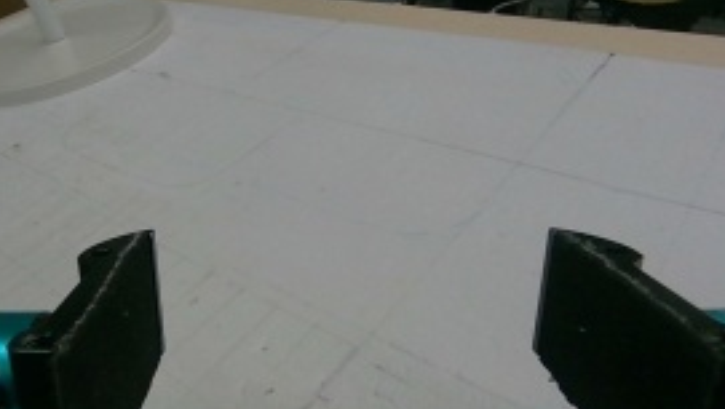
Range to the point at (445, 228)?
25.4cm
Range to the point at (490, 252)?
24.0cm
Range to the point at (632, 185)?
26.6cm
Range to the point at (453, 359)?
19.8cm
